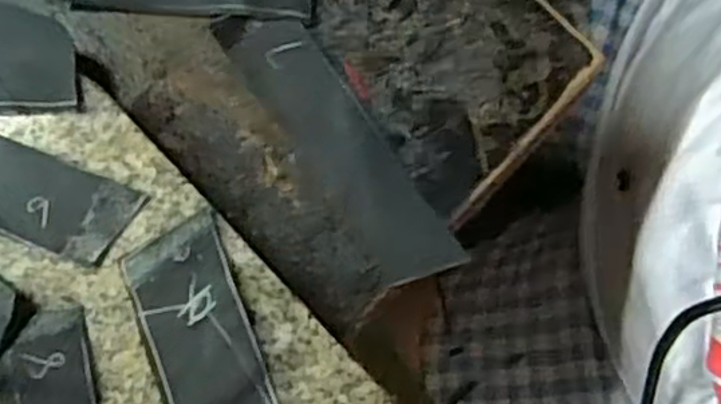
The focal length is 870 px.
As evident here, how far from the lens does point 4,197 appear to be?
283mm

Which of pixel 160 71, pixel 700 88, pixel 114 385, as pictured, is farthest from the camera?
pixel 700 88

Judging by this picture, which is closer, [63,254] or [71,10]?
[63,254]

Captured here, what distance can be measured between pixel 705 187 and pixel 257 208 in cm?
20.0

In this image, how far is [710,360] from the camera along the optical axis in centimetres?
33.9

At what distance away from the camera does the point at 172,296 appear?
10.85 inches

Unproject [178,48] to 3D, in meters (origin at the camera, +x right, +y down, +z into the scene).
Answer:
(-0.067, -0.057, 0.315)

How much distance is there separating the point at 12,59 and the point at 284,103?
9.4 centimetres

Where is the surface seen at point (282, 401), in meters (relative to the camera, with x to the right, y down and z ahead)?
(-0.025, 0.062, 0.274)

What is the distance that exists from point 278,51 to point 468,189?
0.085 m

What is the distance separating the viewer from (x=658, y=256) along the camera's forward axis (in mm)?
394

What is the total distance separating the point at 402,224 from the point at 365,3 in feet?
0.275

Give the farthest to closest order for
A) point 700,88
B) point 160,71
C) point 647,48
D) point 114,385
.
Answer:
point 647,48 → point 700,88 → point 160,71 → point 114,385

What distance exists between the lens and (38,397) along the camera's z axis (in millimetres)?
269

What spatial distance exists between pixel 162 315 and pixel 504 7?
16.6 centimetres

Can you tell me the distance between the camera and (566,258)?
50.1 cm

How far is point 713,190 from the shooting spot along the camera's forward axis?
37.8 cm

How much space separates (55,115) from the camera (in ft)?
0.950

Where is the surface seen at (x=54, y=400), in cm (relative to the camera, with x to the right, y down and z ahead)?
(-9.5, 6.1, 27.0)

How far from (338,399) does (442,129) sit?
0.103 meters

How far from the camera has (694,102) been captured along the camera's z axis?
1.270ft

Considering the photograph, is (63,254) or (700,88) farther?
(700,88)
